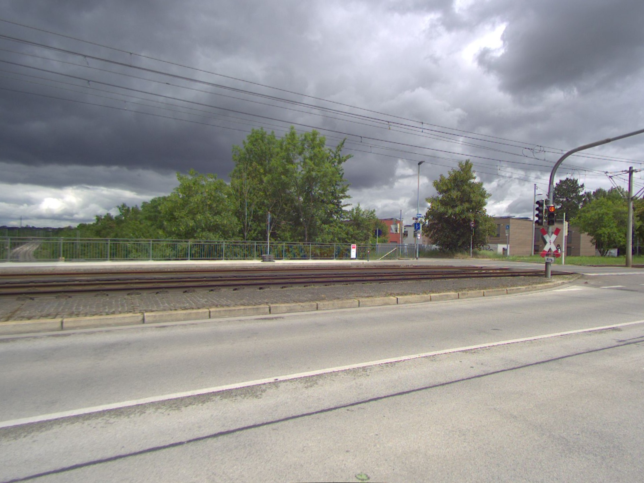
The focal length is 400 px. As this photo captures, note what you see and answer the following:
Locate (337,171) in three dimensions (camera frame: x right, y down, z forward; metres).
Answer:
(1.36, -5.92, 35.07)

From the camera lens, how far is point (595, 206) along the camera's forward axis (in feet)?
144

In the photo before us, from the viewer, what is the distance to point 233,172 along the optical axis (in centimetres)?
3612

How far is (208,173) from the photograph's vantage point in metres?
28.7

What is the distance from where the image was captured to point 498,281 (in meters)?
13.4

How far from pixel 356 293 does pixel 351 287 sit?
105 centimetres

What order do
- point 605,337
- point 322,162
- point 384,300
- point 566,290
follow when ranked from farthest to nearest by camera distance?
point 322,162, point 566,290, point 384,300, point 605,337

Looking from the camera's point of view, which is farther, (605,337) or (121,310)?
(121,310)

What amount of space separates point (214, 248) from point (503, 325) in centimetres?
2329

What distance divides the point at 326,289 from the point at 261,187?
95.3 feet

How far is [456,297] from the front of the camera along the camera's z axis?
1080cm

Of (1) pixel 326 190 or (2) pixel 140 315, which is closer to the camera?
(2) pixel 140 315

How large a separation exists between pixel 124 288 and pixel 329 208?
81.4ft

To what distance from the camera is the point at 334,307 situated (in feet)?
29.6

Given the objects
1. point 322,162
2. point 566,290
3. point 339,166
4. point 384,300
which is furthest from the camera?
point 339,166

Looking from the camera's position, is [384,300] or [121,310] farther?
[384,300]

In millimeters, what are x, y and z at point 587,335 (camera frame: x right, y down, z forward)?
(4499, 1527, 6496)

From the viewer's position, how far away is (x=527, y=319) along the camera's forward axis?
7.86 m

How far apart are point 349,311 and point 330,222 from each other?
84.1ft

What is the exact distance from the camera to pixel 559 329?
692 centimetres

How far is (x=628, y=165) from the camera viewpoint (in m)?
29.3

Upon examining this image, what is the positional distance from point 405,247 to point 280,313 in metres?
37.7

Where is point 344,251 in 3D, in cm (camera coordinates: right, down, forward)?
(194, 86, 3402)
